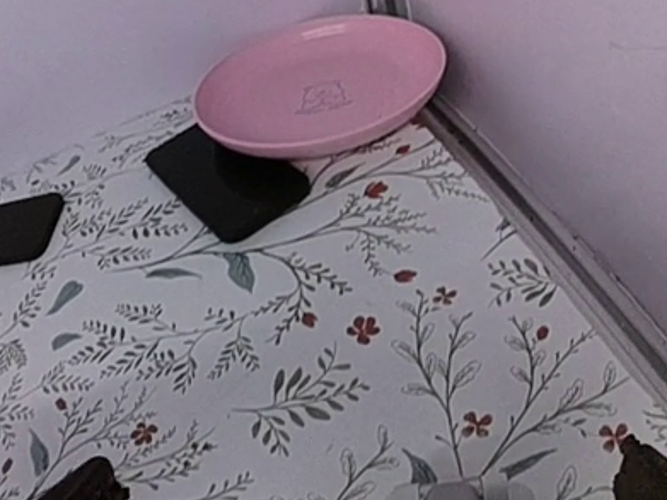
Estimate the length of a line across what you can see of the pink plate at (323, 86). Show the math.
Actual span ≈ 19.0 cm
Edge pixels: (198, 117), (443, 56)
Span in the image = sqrt((443 - 198)^2 + (117 - 56)^2) = 252 px
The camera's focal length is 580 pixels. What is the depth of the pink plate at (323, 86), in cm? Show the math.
Distance from the camera = focal length * actual span / span in the image = 580 * 19.0 / 252 = 43.7 cm
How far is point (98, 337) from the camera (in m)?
0.321
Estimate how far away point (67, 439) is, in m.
0.270
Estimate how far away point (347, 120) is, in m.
0.418
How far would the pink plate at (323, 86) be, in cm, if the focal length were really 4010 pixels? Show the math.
Distance from the camera = focal length * actual span / span in the image = 4010 * 19.0 / 252 = 302.3 cm
